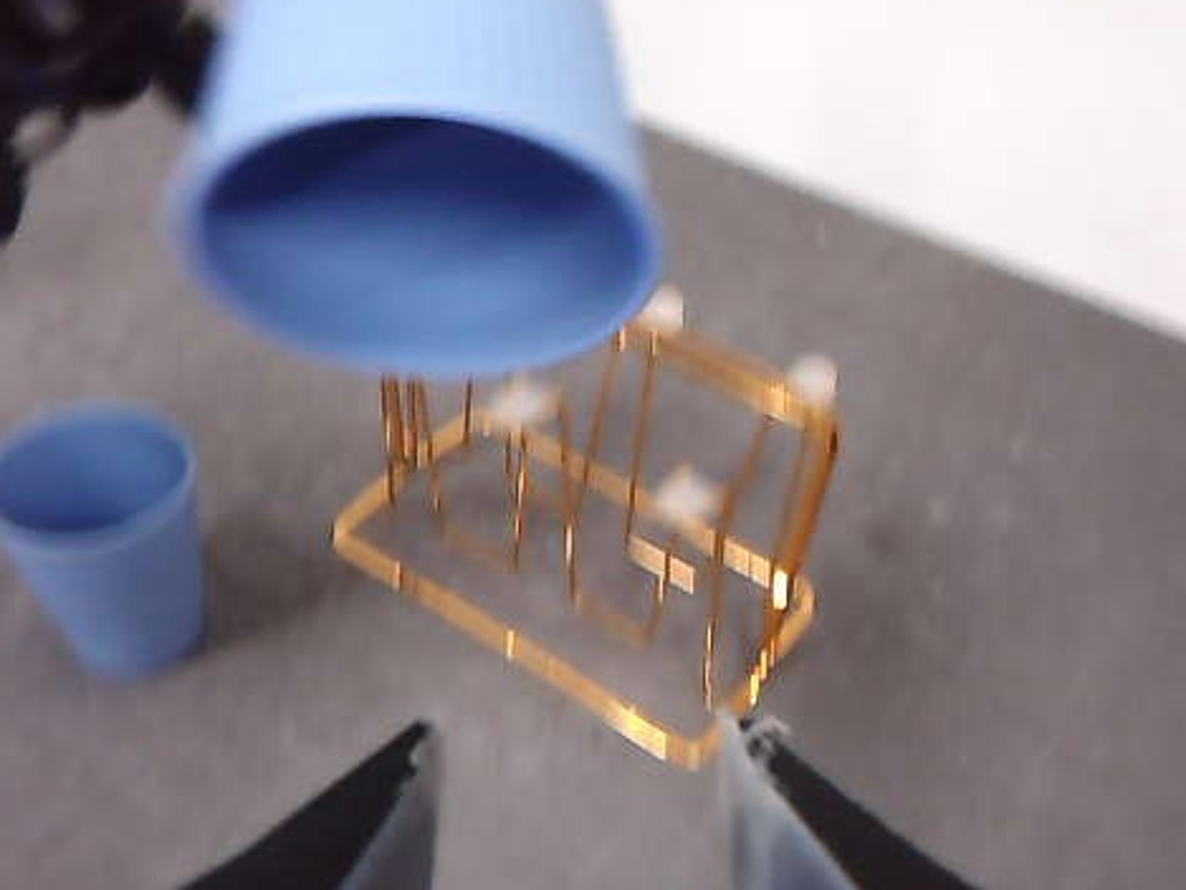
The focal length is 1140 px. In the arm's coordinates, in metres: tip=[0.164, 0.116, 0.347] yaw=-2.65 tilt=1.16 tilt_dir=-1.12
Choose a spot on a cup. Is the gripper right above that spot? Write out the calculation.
Cup: pixel (84, 494)
Going straight down, the gripper lands: below the image
Offset right in the image ~ -0.201 m
Offset up in the image ~ 0.301 m
Image right, in the arm's axes = (cos(yaw), sin(yaw)) = (cos(-2.65), sin(-2.65)) = (-0.882, -0.472)
Image up, in the arm's axes = (-sin(yaw), cos(yaw)) = (0.472, -0.882)
Move = offset right * image right + offset up * image up = -0.201 * (-0.882, -0.472) + 0.301 * (0.472, -0.882) = (0.319, -0.171) m
New position = tip + move = (0.164, 0.116) + (0.319, -0.171) = (0.483, -0.055) m
Distance to move = sqrt(0.319**2 + (-0.171)**2) = 0.362 m
Lined up (within 0.02 m)? 0.362 >= 0.02, so no
